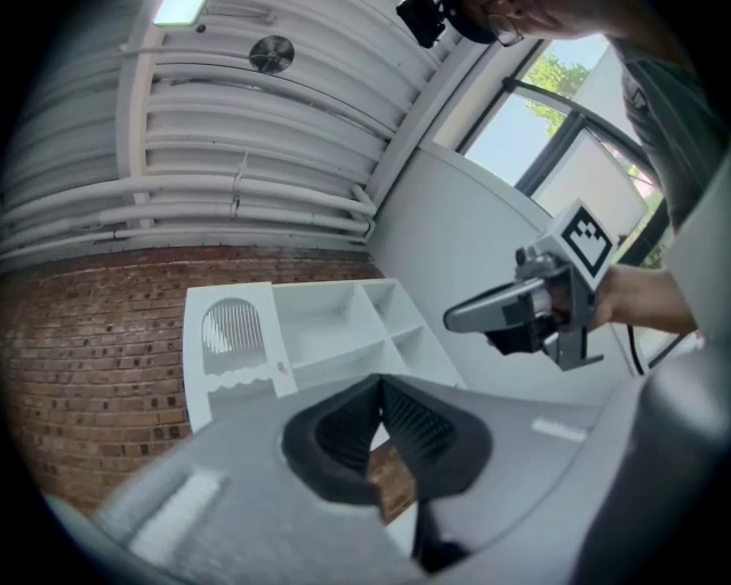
Prompt: Find the depth of the spot at 356,352. Roughly is fine.
Response: ~0.68 m

Prompt: If I'm looking through this camera, how far away is the spot at 504,360? Roughly is fine.
Response: ~0.82 m

Prompt: Tell me how far into the scene the spot at 448,302 sits, measured from the camera. Roughly is fine.
Response: ~1.12 m

Prompt: between the spot at 239,161 and the spot at 290,290 which is further from camera
Response: the spot at 239,161

Prompt: depth of the spot at 280,240
Roughly is fine.
Response: ~1.18 m

Prompt: i need the depth for the spot at 279,311
Roughly is fine.
Response: ~0.75 m

